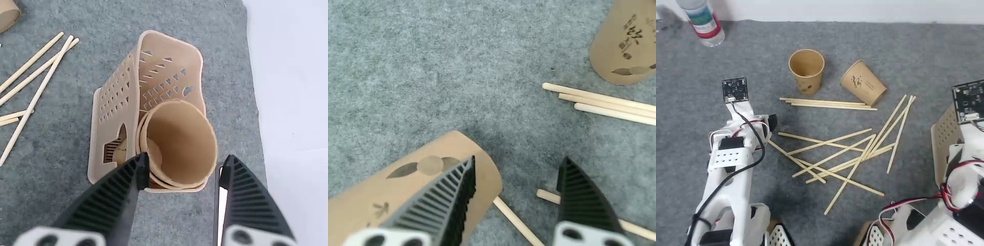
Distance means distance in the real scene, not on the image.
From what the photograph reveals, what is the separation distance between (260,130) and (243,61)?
164 mm

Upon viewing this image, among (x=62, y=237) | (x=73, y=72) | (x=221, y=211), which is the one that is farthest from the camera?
(x=221, y=211)

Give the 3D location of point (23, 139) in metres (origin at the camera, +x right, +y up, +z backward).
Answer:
(-0.176, -0.020, -0.282)

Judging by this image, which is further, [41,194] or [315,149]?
[315,149]

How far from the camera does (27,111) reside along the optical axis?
0.937 feet

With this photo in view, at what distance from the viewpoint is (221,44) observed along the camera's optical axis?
51.0 cm

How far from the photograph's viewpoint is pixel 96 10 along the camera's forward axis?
374 mm

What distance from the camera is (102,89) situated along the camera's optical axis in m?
0.312

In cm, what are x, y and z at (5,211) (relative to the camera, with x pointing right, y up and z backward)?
(-18.3, -9.9, -25.8)

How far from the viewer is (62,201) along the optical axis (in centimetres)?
28.8

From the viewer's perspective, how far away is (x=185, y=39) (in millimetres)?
459

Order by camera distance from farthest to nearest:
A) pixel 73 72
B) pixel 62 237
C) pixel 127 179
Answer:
1. pixel 73 72
2. pixel 127 179
3. pixel 62 237

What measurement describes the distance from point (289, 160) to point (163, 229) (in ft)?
0.966

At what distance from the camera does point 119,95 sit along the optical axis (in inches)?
9.62

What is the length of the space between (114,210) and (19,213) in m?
0.237

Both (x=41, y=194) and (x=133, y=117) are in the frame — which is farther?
(x=41, y=194)

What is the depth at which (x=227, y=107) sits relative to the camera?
47.6 cm

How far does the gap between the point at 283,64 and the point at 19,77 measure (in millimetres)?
491

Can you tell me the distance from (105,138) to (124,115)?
6.8 cm

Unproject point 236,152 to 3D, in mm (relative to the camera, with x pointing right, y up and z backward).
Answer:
(134, -57, -461)

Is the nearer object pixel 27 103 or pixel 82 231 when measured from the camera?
pixel 82 231

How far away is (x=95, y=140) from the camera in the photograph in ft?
1.028
